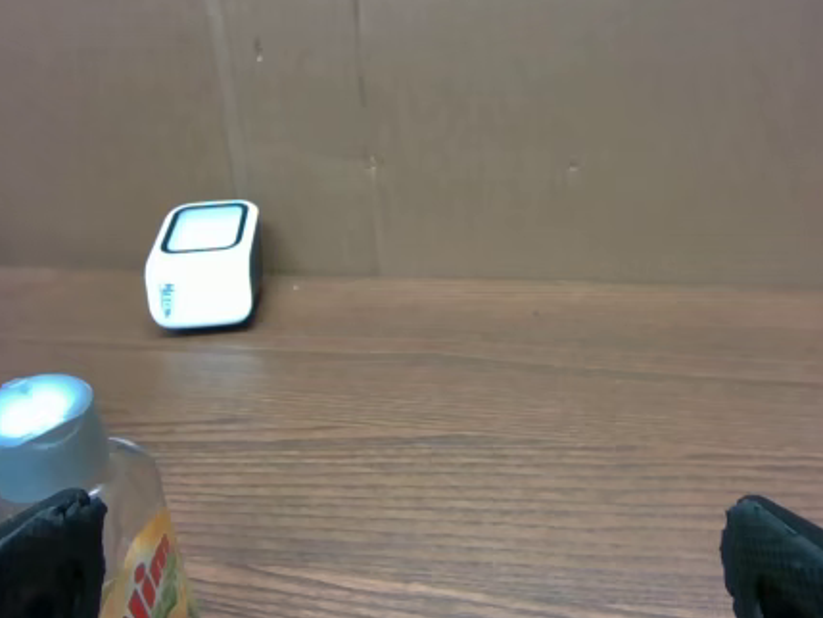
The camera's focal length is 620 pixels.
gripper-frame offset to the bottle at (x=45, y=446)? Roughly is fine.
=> Left by 10 centimeters, down by 4 centimeters and forward by 6 centimeters
